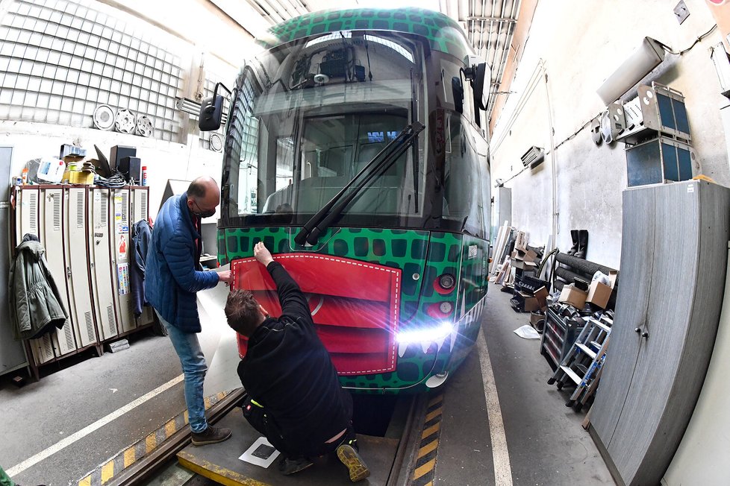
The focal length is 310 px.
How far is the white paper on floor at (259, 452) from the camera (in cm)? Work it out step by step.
Opposite edges: (242, 461), (266, 438)
True size: about 23.7 cm
Size in pixels = sqrt((266 - 242)^2 + (461 - 438)^2) = 33 px
Depth = focal length * true size / size in pixels = 310 * 23.7 / 33 = 222.6 cm
